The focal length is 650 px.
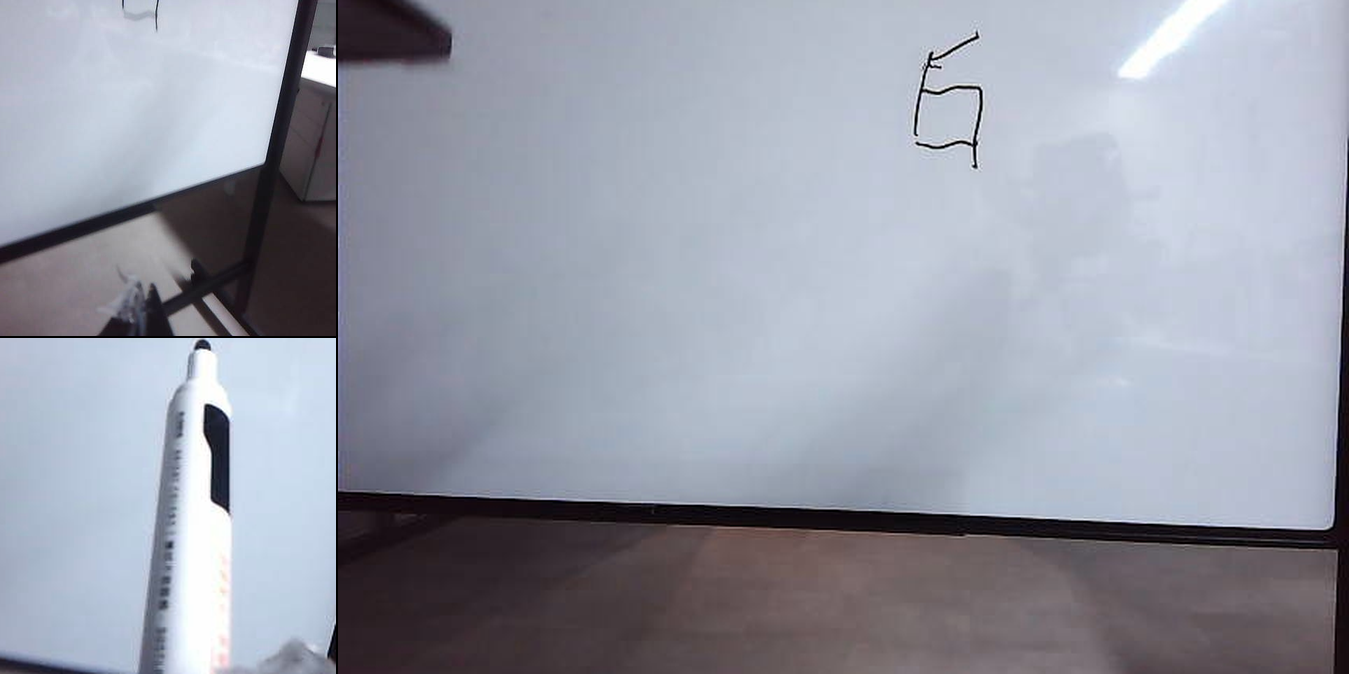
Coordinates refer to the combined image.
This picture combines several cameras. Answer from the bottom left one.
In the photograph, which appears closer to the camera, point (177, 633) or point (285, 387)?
point (177, 633)

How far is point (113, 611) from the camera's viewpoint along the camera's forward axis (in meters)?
0.54

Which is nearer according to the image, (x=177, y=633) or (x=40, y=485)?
(x=177, y=633)

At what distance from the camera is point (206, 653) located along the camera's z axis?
0.11m

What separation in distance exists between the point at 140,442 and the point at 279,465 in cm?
10.1

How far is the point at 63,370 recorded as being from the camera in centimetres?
44.7

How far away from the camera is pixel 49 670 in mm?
577

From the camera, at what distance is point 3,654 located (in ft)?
1.89

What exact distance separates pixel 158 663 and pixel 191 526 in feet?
0.09

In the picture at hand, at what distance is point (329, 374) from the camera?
41.7 centimetres

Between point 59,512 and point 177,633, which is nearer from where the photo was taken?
point 177,633

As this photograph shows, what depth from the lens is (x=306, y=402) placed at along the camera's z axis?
0.43m

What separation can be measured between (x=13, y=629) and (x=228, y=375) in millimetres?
282

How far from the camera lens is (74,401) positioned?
45.7cm

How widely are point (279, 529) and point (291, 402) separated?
0.328 feet

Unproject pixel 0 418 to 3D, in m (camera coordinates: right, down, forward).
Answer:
(-0.118, -0.063, 0.472)

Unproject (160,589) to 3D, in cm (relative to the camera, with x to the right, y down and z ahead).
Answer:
(-0.1, 1.4, 11.6)
